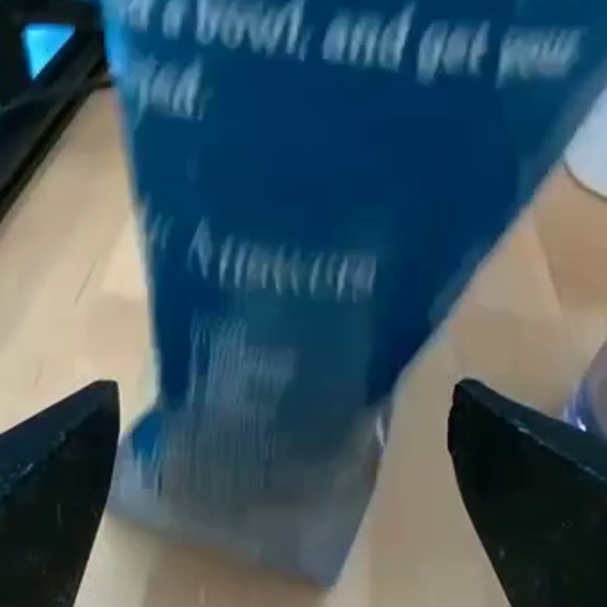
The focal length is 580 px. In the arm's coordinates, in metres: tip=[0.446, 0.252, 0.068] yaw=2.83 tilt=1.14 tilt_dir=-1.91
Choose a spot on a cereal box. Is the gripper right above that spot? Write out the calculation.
Cereal box: at (271, 280)
Going straight down, the gripper lands at: (277, 402)
Error right in the picture ≈ -0.004 m
Error up in the picture ≈ -0.002 m
Picture right, in the arm's axes = (cos(yaw), sin(yaw)) = (cos(2.83), sin(2.83)) = (-0.952, 0.307)
Picture up, in the arm's axes = (-sin(yaw), cos(yaw)) = (-0.307, -0.952)
Move = error right × picture right + error up × picture up = -0.004 × (-0.952, 0.307) + (-0.002) × (-0.307, -0.952) = (0.004, 0.001) m
Goal = tip + move = (0.446, 0.252) + (0.004, 0.001) = (0.450, 0.253) m
Distance to move = √(0.004² + 0.001²) = 0.004 m
Lined up (within 0.02 m)? 0.004 < 0.02, so yes
